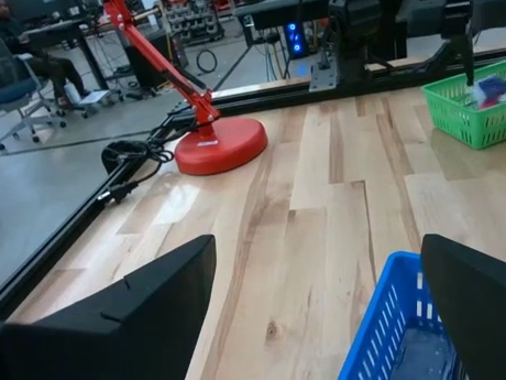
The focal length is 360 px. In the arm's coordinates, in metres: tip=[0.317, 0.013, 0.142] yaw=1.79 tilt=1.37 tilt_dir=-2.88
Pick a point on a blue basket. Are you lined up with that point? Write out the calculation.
Blue basket: pixel (400, 310)
Where the gripper would land if lowered straight down: below the image
Offset right in the image ≈ 0.039 m
Offset up in the image ≈ 0.076 m
Image right, in the arm's axes = (cos(yaw), sin(yaw)) = (cos(1.79), sin(1.79)) = (-0.217, 0.976)
Image up, in the arm's axes = (-sin(yaw), cos(yaw)) = (-0.976, -0.217)
Move = offset right × image right + offset up × image up = 0.039 × (-0.217, 0.976) + 0.076 × (-0.976, -0.217) = (-0.083, 0.022) m
Target = tip + move = (0.317, 0.013) + (-0.083, 0.022) = (0.234, 0.035) m
Distance to move = √((-0.083)² + 0.022²) = 0.086 m
Lined up (within 0.02 m)? 0.086 ≥ 0.02, so no
